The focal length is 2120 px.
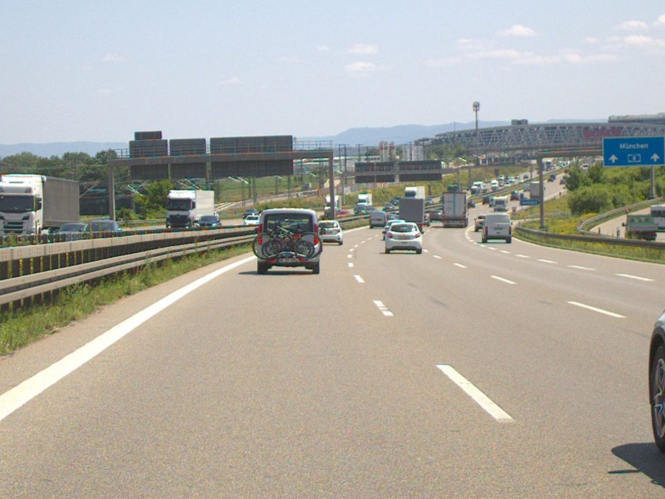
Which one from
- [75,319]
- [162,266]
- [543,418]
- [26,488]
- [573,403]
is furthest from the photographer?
[162,266]

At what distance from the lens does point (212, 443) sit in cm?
1445

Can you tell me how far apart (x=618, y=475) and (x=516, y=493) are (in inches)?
44.4

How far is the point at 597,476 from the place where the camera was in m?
12.7

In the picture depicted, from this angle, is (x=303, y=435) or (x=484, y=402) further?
(x=484, y=402)

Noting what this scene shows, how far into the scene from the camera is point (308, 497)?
1165cm

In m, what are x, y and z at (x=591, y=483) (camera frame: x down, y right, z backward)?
(1.36, 1.51, -12.40)

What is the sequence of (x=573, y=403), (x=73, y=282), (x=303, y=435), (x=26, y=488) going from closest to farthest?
(x=26, y=488) → (x=303, y=435) → (x=573, y=403) → (x=73, y=282)

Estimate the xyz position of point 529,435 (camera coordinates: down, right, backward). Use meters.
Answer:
(1.32, 1.41, -15.19)

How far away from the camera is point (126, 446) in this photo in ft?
46.6

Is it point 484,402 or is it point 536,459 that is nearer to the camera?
point 536,459

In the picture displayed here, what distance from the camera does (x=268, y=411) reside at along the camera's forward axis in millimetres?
16848

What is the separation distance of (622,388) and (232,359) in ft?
17.0

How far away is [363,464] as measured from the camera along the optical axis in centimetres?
1325

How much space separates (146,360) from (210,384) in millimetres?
3247

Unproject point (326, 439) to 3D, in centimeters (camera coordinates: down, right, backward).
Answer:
(131, -4, -1477)

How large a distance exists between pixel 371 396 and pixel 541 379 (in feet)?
7.97

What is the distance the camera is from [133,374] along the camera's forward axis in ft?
67.5

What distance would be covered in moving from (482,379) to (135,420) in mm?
5098

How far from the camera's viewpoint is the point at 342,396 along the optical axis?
18331 millimetres

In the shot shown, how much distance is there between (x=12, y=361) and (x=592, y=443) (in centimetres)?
938

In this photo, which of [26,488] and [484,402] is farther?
[484,402]

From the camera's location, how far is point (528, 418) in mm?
16470
